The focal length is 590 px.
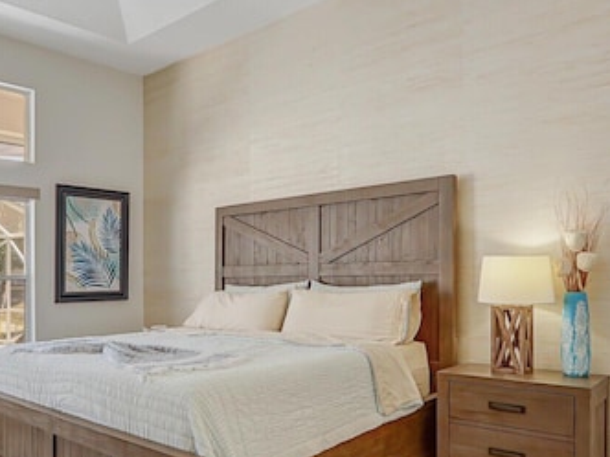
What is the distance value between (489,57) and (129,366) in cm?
276

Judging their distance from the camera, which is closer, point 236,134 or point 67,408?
point 67,408

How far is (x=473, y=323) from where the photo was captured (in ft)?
12.3

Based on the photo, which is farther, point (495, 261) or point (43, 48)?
point (43, 48)

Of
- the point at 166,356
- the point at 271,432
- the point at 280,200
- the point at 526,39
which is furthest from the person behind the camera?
the point at 280,200

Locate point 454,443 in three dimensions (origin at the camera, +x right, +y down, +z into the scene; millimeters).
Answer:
(769, 1134, 3197)

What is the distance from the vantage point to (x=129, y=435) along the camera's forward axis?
2239mm

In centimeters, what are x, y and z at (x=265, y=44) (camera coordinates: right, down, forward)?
(-34, -148, 488)

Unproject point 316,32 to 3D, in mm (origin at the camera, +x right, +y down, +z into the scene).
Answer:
(64, -1460, 4565)

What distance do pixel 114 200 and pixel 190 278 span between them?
106cm

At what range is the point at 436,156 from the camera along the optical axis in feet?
13.0

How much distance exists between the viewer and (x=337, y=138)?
4432 millimetres

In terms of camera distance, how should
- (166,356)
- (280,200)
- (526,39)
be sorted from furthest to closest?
(280,200), (526,39), (166,356)

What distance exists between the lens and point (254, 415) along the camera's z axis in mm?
2314

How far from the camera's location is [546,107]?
3.56 meters

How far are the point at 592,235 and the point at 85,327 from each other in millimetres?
4025

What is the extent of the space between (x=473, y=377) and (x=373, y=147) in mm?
1754

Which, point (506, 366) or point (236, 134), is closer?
point (506, 366)

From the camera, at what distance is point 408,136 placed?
409cm

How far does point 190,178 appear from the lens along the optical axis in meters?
5.38

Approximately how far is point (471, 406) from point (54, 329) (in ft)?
11.4

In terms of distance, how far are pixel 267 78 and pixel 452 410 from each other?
9.62ft

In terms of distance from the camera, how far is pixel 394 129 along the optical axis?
416 cm
